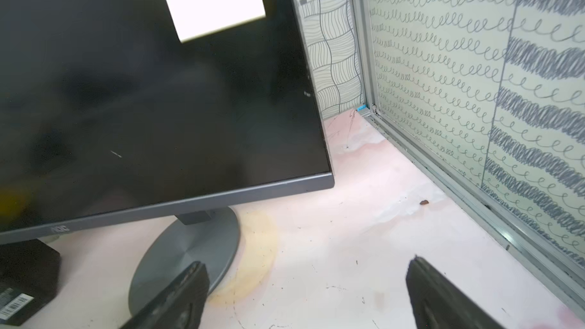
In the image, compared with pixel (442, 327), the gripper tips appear higher.
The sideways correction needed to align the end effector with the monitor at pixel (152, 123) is 13.3 cm to the left.
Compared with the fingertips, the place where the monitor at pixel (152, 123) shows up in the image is higher.
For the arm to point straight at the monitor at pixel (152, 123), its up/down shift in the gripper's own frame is 2.2 cm up.
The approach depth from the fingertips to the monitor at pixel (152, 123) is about 11.2 cm.
